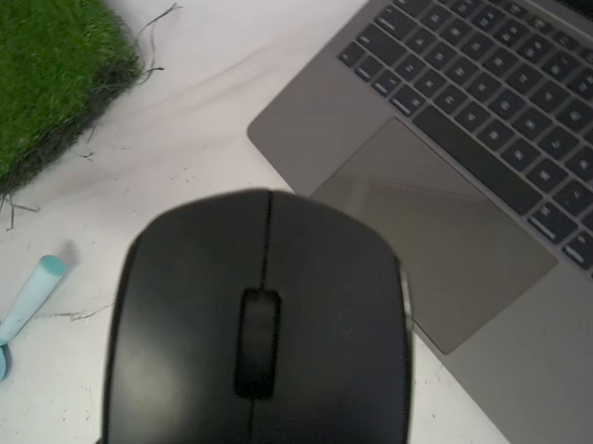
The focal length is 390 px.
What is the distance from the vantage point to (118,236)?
36.2cm

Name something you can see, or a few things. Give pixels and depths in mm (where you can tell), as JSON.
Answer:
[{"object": "black oval mouse", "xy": [258, 344]}, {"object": "laptop", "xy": [537, 165], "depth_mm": 272}]

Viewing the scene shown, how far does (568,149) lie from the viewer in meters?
0.270

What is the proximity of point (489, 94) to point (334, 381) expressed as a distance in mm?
274

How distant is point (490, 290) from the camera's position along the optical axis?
264mm

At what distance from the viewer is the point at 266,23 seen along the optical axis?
1.209 ft

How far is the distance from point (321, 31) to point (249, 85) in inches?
2.93

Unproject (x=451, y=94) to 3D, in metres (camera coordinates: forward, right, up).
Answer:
(0.297, 0.106, 0.084)

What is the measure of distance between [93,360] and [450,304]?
0.996 ft

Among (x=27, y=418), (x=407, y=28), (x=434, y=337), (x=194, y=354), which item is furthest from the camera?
(x=27, y=418)

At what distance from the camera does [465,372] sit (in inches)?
10.12

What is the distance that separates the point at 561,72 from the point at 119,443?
0.320 m

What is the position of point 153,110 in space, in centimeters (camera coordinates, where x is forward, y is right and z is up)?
(38.5, -14.7, 10.6)

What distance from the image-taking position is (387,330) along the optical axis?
0.071 m

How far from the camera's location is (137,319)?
0.217ft

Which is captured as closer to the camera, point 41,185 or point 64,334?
point 64,334

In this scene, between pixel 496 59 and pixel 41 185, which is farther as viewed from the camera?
pixel 41 185

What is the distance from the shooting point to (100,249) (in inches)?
14.34
